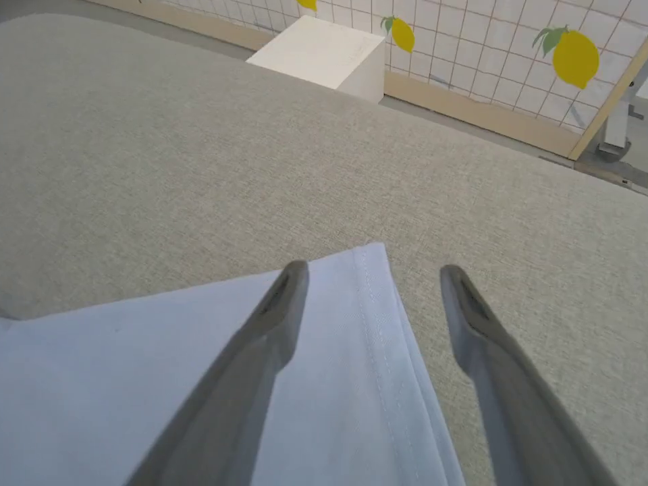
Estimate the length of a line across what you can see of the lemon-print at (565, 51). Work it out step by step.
Physical size ≈ 12.3 cm
Opposite edges: (539, 32), (595, 73)
Apparent size = √((595 − 539)² + (73 − 32)²) = 69 px
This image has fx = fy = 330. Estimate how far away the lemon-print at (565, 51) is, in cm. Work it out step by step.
Distance = focal length × physical size ÷ apparent size = 330 × 12.3 ÷ 69 = 58.8 cm
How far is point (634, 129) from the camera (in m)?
0.792
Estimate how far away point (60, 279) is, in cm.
18.9
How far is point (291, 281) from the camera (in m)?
0.097
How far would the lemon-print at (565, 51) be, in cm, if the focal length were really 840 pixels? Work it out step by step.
Distance = focal length × physical size ÷ apparent size = 840 × 12.3 ÷ 69 = 149.7 cm
